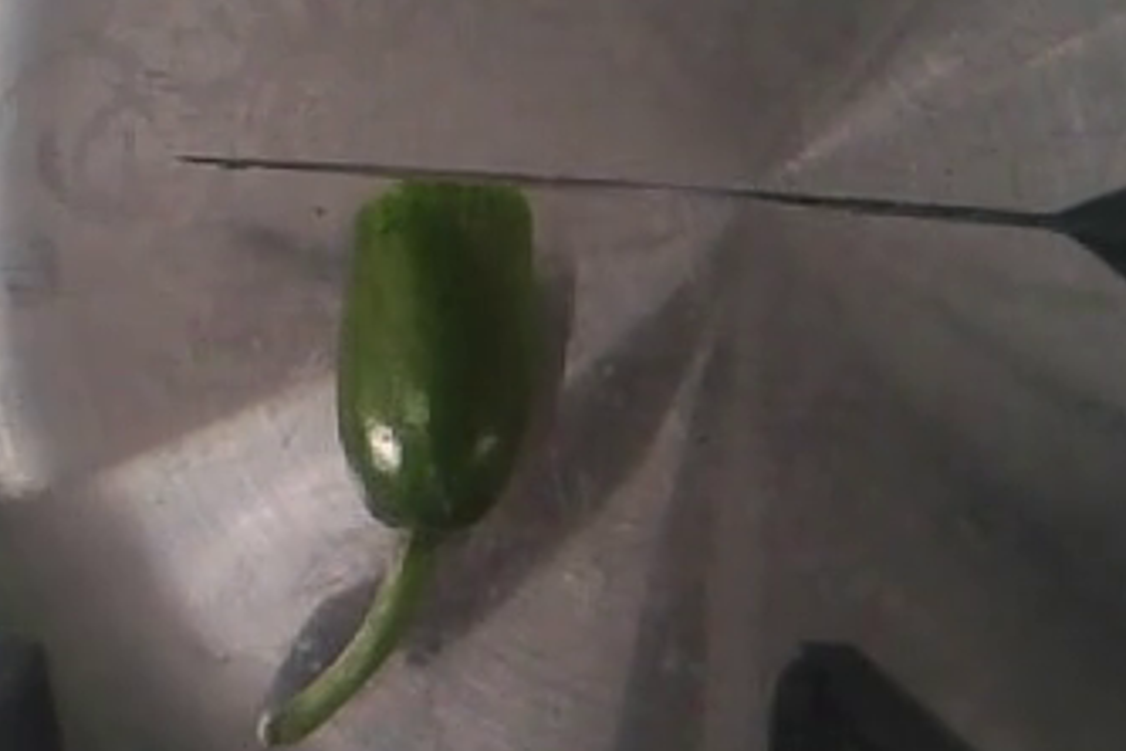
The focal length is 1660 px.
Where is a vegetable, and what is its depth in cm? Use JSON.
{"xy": [437, 356], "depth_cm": 21.1}
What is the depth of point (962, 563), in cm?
23.5
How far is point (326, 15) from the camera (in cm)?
25.5
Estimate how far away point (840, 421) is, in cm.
24.0
